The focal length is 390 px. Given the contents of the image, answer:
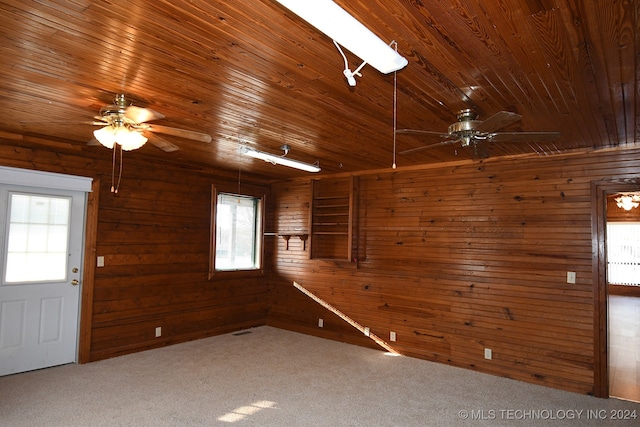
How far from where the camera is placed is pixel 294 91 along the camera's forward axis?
9.02ft

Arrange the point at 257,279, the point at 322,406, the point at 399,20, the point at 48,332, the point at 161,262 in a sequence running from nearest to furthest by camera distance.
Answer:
the point at 399,20, the point at 322,406, the point at 48,332, the point at 161,262, the point at 257,279

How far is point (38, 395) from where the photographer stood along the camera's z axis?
3.62 meters

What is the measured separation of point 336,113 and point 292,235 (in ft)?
11.5

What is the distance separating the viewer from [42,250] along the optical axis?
14.4 feet

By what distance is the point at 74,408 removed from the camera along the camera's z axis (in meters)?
3.38

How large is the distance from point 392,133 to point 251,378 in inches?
116

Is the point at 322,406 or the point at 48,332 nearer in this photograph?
the point at 322,406

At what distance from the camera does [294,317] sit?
643 cm

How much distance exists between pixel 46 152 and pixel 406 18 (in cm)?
429

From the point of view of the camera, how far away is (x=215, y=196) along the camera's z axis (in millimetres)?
6035

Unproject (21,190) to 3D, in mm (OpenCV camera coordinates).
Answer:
(-3236, -249, 4230)

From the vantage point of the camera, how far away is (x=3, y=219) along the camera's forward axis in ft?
13.5

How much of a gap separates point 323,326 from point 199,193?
2.78 metres

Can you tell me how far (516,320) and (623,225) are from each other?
8504 millimetres

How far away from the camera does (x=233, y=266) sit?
643 centimetres

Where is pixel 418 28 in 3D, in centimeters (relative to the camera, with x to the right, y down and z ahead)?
(49, -92, 194)

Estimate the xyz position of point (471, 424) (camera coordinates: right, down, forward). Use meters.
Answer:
(1.26, 1.76, 3.26)

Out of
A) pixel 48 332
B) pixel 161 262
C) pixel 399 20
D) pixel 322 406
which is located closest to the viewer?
pixel 399 20

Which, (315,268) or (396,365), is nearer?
(396,365)

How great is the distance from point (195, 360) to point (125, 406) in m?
1.34

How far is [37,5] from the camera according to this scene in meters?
1.78
